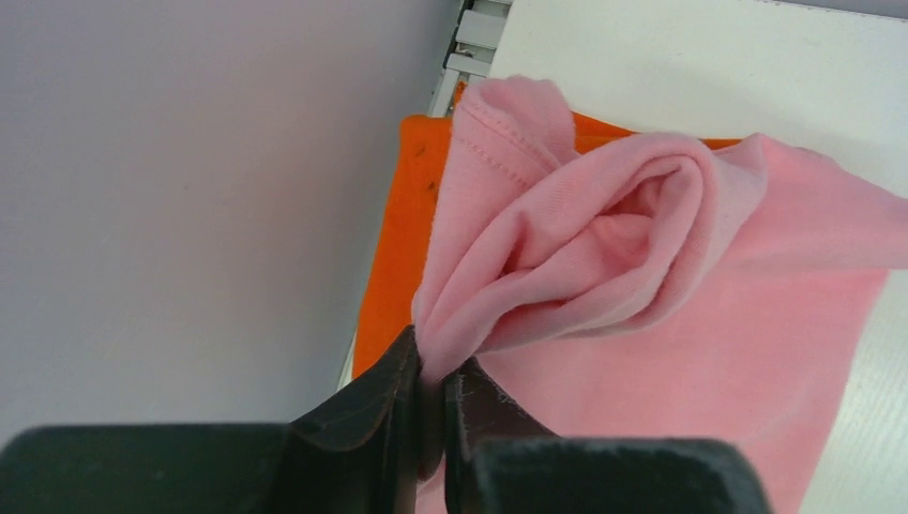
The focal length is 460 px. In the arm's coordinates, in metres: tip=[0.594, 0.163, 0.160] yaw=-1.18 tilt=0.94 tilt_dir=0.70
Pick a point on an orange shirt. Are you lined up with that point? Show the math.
Orange shirt: pixel (391, 246)
Going straight down, the gripper lands at: (533, 310)
Error right in the image: about -0.076 m
Error up in the image: about 0.038 m
Image right, in the arm's axes = (cos(yaw), sin(yaw)) = (cos(-1.18), sin(-1.18)) = (0.381, -0.925)
Image up, in the arm's axes = (-sin(yaw), cos(yaw)) = (0.925, 0.381)
Move = error right * image right + error up * image up = -0.076 * (0.381, -0.925) + 0.038 * (0.925, 0.381) = (0.006, 0.085) m
Target = tip + move = (0.594, 0.163) + (0.006, 0.085) = (0.600, 0.248) m
Distance to move = sqrt(0.006^2 + 0.085^2) = 0.085 m
Lined up (within 0.02 m)? 0.085 >= 0.02, so no
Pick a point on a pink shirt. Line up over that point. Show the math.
Pink shirt: pixel (600, 236)
Going straight down, the gripper lands at: (533, 310)
Error right in the image: about 0.052 m
Error up in the image: about 0.031 m
Image right, in the arm's axes = (cos(yaw), sin(yaw)) = (cos(-1.18), sin(-1.18)) = (0.381, -0.925)
Image up, in the arm's axes = (-sin(yaw), cos(yaw)) = (0.925, 0.381)
Move = error right * image right + error up * image up = 0.052 * (0.381, -0.925) + 0.031 * (0.925, 0.381) = (0.048, -0.036) m
Target = tip + move = (0.594, 0.163) + (0.048, -0.036) = (0.642, 0.127) m
Distance to move = sqrt(0.048^2 + (-0.036)^2) = 0.060 m
Lined up to begin with (within 0.02 m)? 0.060 >= 0.02, so no
